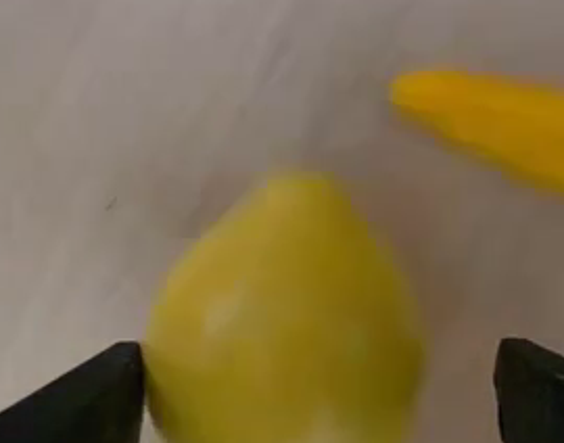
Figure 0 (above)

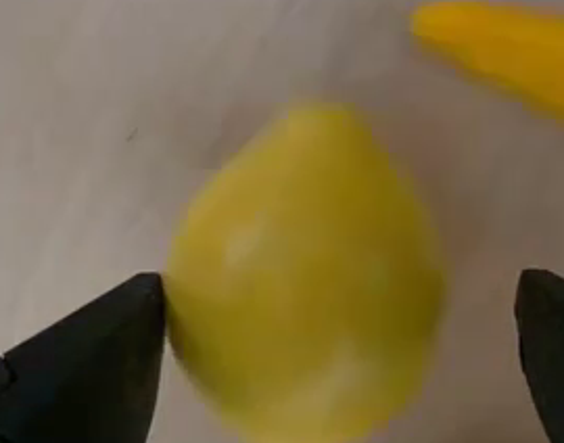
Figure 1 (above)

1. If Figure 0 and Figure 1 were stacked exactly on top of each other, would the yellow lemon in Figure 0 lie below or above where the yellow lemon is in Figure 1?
below
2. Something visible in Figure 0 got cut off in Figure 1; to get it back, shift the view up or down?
up
